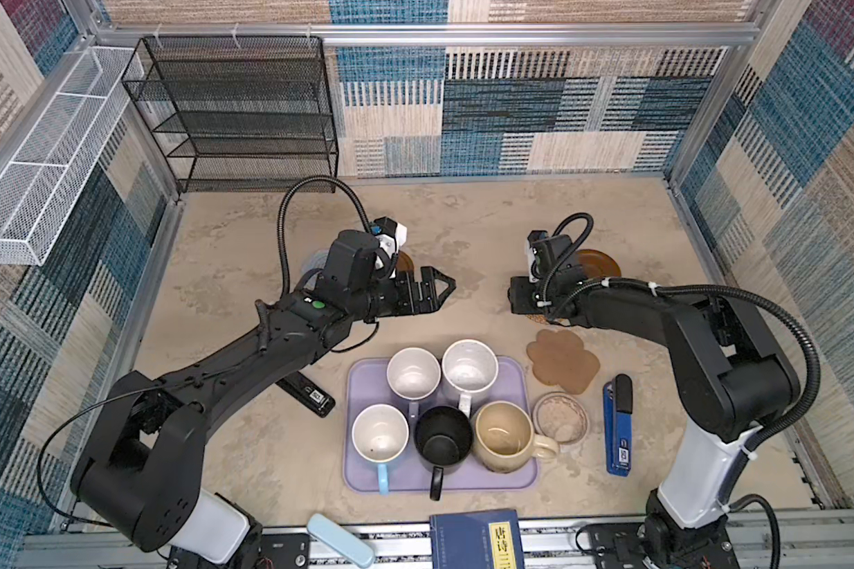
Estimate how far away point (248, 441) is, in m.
0.86
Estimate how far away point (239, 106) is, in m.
1.11
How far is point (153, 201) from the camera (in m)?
1.19
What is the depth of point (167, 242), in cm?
114.8
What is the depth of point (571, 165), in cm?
125.5
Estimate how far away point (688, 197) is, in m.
1.23
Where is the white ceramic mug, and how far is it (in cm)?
(470, 368), 91.1 cm
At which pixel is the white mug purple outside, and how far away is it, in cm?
(414, 374), 90.0 cm
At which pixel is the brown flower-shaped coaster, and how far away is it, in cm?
(560, 358), 93.4 cm
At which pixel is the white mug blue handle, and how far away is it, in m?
(380, 432), 0.849 m
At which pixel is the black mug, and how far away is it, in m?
(443, 436), 0.845 m
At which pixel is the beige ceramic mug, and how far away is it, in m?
(504, 440), 0.845 m
